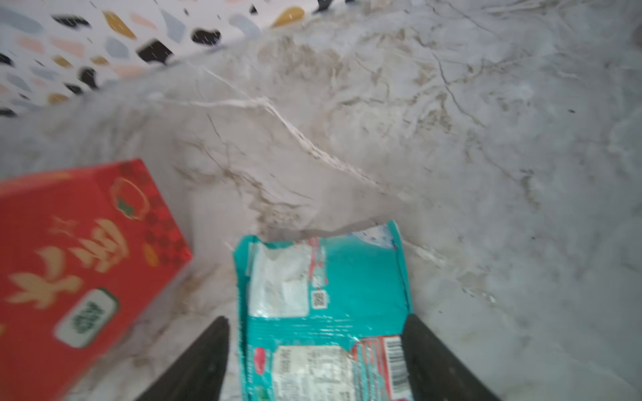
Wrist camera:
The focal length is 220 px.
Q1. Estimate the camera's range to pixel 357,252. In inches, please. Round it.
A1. about 7 inches

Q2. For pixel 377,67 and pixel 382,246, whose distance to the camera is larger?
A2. pixel 377,67

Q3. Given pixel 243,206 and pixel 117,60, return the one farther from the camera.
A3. pixel 117,60

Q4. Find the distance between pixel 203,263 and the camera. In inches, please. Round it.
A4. about 10 inches

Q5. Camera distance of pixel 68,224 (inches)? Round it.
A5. about 6 inches

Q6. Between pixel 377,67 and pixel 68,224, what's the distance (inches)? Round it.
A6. about 12 inches

